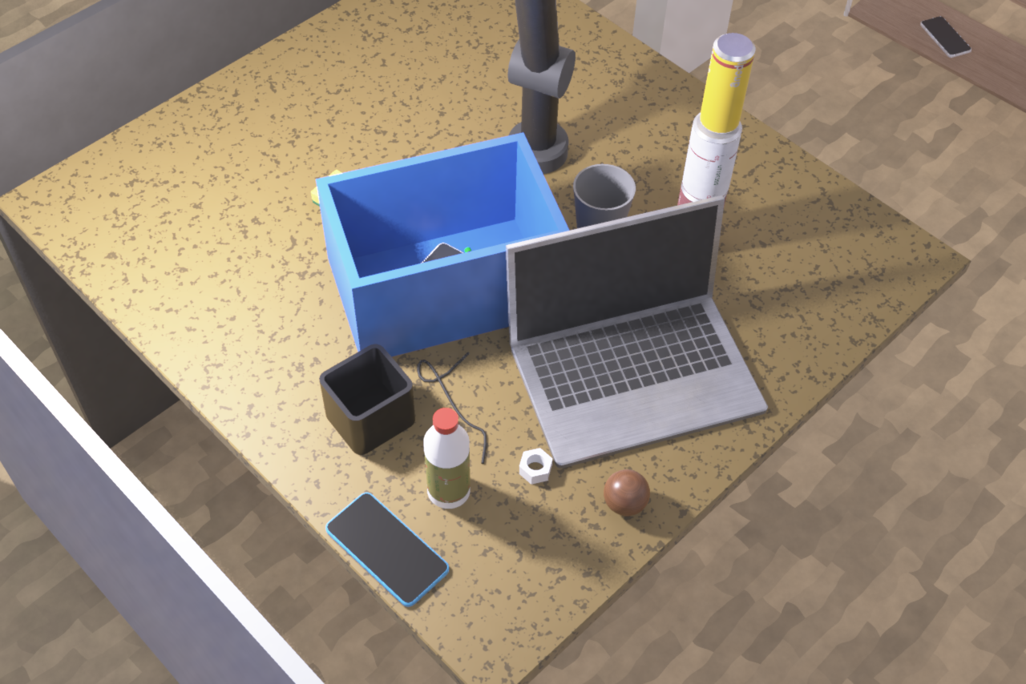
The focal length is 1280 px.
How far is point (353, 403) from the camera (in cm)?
173.5
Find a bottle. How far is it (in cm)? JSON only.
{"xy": [447, 460], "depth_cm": 154.9}
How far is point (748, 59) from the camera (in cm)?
160.7
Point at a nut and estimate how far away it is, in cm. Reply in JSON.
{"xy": [535, 474], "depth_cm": 165.5}
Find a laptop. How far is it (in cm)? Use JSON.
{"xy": [626, 333], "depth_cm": 180.0}
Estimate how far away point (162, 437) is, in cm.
255.4
